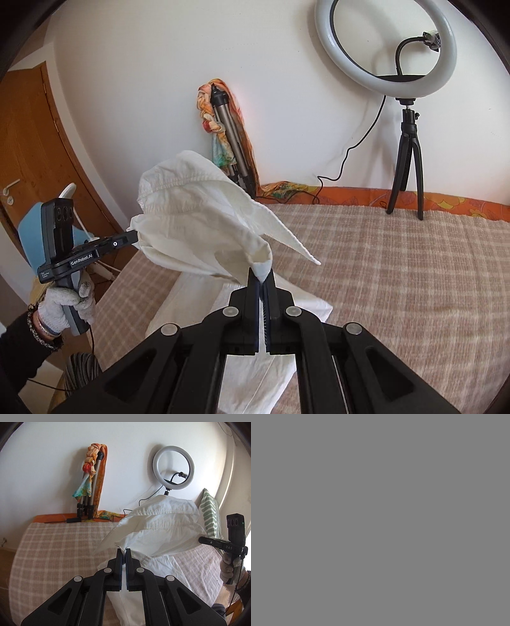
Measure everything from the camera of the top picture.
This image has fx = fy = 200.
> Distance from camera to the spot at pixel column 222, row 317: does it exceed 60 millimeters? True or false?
true
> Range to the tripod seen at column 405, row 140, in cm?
The camera is 23.7 centimeters from the tripod seen at column 405, row 140.
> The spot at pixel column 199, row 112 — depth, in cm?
The depth is 46.9 centimeters.
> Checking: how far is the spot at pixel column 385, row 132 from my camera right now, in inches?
Close to 11.7 inches.
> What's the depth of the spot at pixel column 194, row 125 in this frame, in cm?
Roughly 50.6 centimeters.
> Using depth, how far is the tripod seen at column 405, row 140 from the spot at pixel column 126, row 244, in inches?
That's roughly 17.9 inches.
